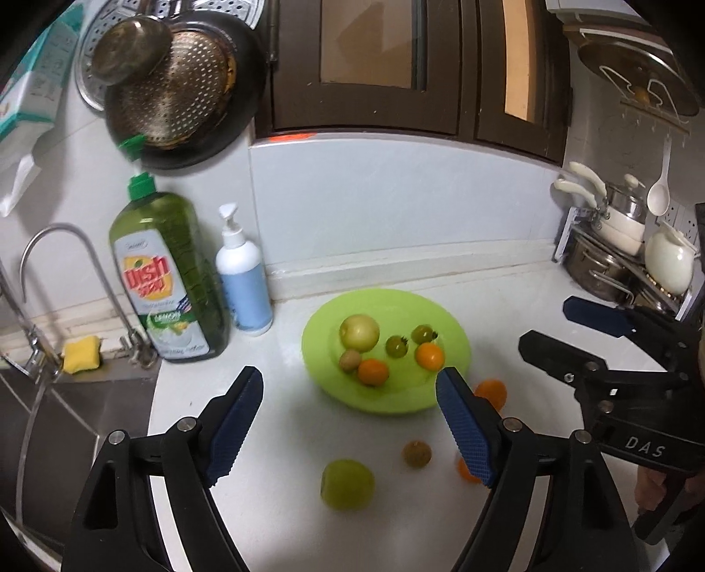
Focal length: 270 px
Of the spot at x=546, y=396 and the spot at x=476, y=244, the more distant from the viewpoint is the spot at x=476, y=244.
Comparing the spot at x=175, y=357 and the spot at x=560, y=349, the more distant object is the spot at x=175, y=357.
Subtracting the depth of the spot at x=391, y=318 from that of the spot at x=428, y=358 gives -9.1 cm.
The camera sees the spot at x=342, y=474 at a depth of 18.5 cm.
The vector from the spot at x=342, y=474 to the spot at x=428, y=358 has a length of 17.4 cm.
